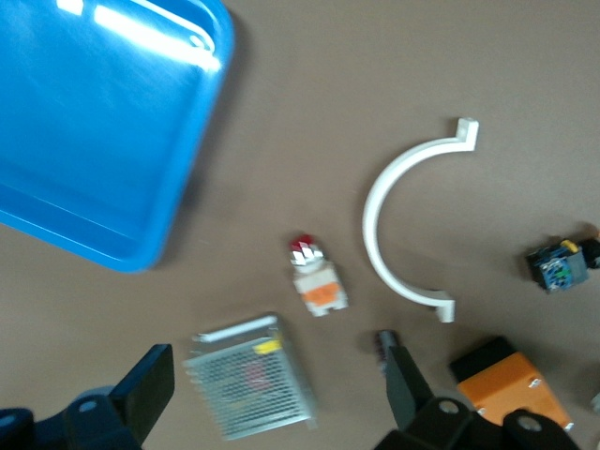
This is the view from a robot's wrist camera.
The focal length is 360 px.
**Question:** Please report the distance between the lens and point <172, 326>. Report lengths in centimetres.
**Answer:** 40 cm

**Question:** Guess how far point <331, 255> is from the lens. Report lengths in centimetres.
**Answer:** 38 cm

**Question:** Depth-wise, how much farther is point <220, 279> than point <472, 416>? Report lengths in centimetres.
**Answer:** 29 cm

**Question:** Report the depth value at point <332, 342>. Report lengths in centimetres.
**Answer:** 40 cm

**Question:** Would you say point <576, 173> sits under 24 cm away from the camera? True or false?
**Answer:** false

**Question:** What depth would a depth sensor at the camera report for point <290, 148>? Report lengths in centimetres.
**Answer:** 35 cm

